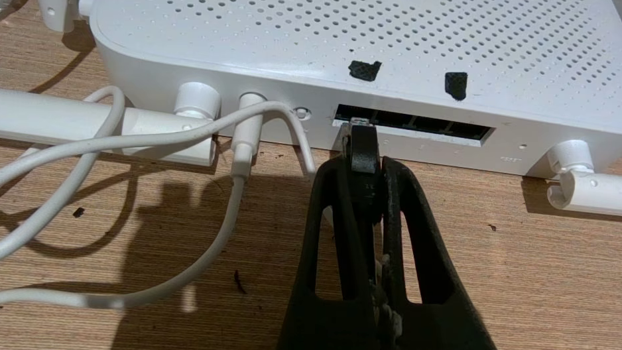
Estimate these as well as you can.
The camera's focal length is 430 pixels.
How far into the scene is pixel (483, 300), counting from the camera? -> 142 mm
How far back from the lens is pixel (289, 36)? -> 148 mm
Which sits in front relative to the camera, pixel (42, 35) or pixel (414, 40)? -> Pixel (414, 40)
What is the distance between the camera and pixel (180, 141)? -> 127 mm
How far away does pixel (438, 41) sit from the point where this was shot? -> 157 mm
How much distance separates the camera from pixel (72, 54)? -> 178 mm
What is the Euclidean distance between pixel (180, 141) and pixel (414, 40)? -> 89 mm
